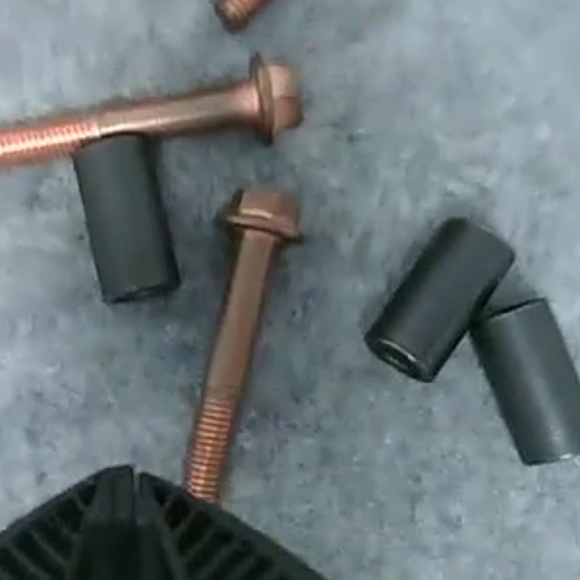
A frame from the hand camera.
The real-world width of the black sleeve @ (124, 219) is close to 1.6 centimeters.
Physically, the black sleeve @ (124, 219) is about 3.1 centimeters in length.
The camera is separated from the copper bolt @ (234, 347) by 17.4 centimeters.
